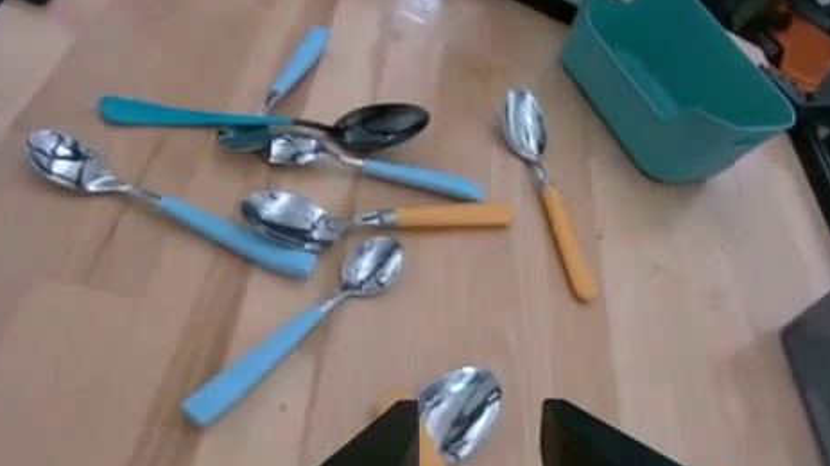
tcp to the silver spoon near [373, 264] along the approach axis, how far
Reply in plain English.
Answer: Measured along the approach axis, the fingertips are short of the silver spoon near [373, 264] by 229 mm.
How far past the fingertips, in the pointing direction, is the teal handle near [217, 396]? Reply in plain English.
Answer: Along the gripper's pointing direction, the teal handle near [217, 396] lies ahead of the fingertips by 138 mm.
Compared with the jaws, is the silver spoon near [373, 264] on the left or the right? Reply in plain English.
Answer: The lateral correction needed for the silver spoon near [373, 264] is to the left.
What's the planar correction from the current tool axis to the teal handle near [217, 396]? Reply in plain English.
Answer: The in-plane displacement from the gripper axis to the teal handle near [217, 396] amounts to 105 mm left and 69 mm down.
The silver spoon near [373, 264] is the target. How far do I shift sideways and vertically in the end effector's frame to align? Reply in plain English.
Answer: Aligning the claw with the silver spoon near [373, 264] in gripper coordinates takes 40 mm left and 31 mm down.
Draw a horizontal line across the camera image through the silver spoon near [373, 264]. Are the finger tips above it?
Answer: No.
